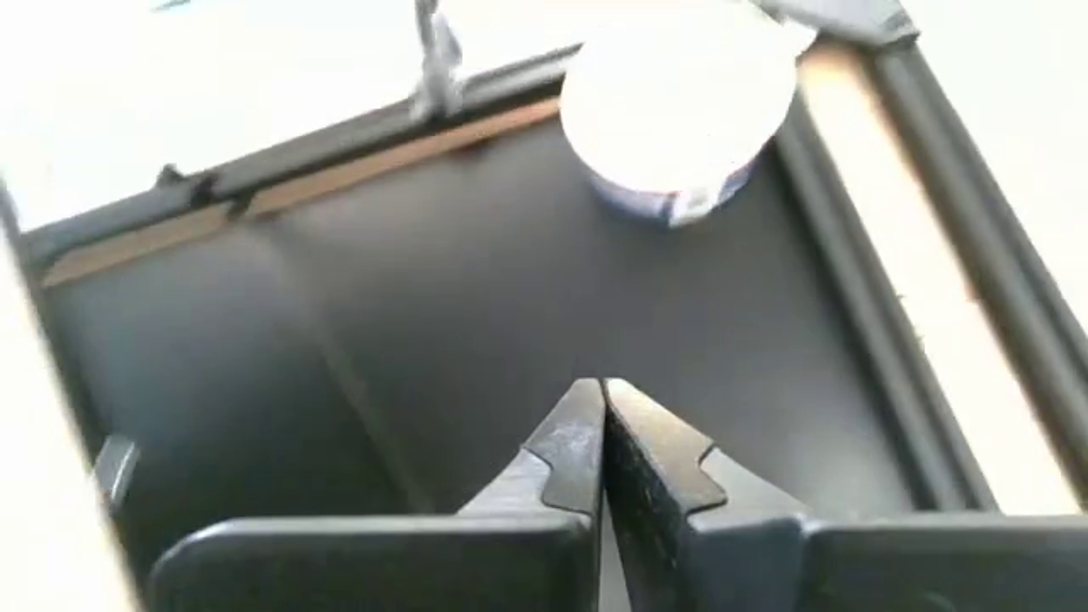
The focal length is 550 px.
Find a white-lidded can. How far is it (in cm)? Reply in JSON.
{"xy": [675, 102], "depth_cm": 22.2}
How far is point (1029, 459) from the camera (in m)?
0.200
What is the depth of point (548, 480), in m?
0.065
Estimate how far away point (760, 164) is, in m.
0.255
